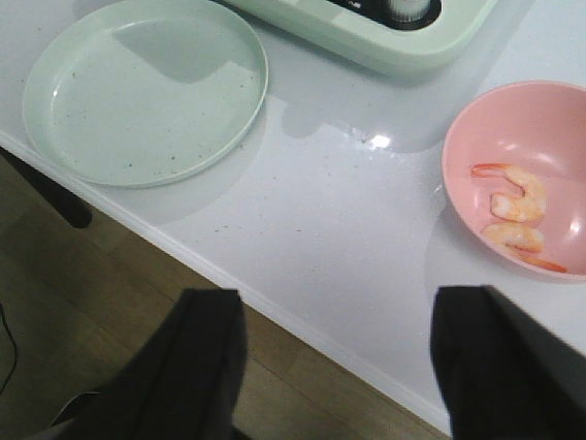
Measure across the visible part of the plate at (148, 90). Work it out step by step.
Actual size ≈ 18.3 cm
Opposite edges: (25, 90), (265, 90)
Size in pixels = 265 - 25 = 240 px
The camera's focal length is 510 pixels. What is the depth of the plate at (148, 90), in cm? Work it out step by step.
Distance from the camera = focal length · actual size / size in pixels = 510 · 18.3 / 240 = 38.9 cm
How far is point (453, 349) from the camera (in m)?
0.095
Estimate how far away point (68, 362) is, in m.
1.077
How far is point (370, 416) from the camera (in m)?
1.008
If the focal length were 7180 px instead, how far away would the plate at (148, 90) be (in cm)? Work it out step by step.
Distance from the camera = focal length · actual size / size in pixels = 7180 · 18.3 / 240 = 547.5 cm
